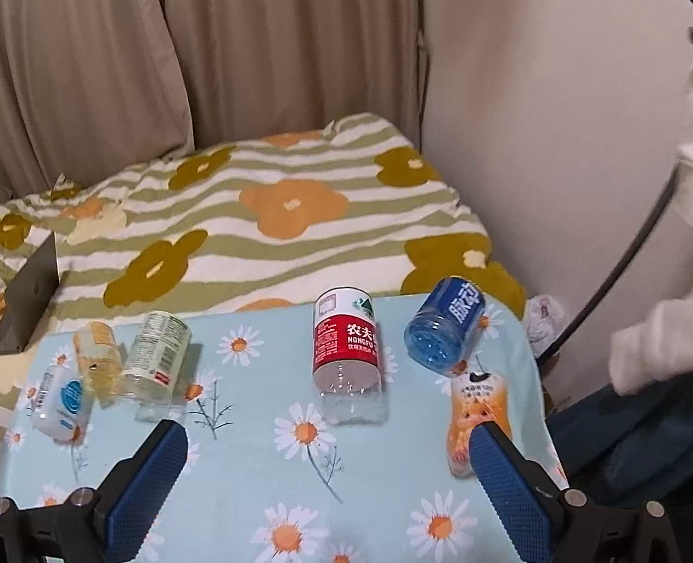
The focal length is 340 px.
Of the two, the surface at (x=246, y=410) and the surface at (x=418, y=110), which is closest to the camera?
the surface at (x=246, y=410)
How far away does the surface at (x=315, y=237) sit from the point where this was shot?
around 79.5 centimetres
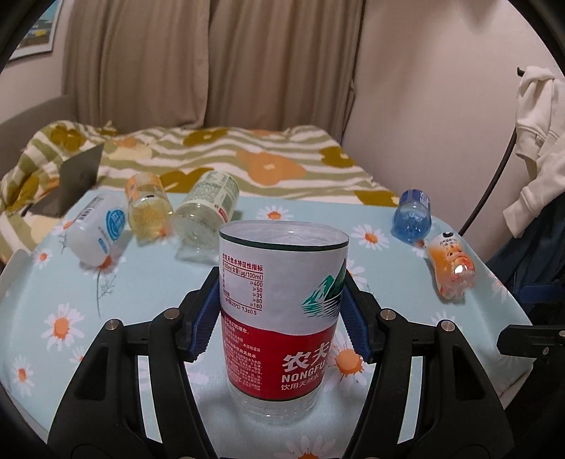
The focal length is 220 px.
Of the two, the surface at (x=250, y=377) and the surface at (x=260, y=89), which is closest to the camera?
the surface at (x=250, y=377)
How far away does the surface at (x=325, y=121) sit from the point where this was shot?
around 144.9 centimetres
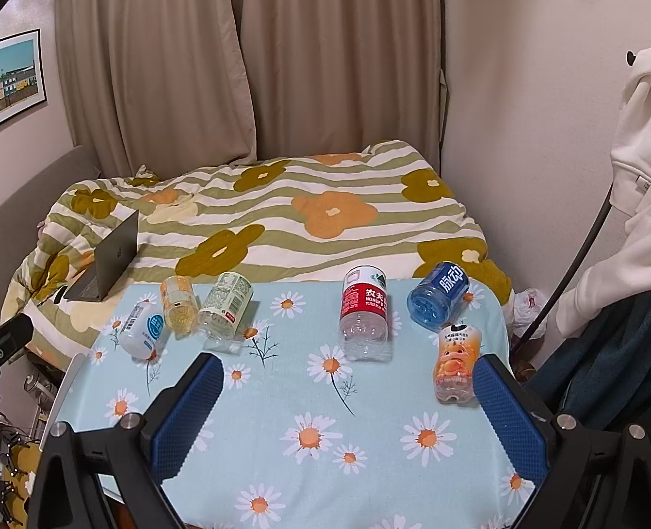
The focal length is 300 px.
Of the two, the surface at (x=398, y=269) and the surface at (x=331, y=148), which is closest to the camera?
the surface at (x=398, y=269)
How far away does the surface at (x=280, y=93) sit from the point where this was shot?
around 136.9 centimetres
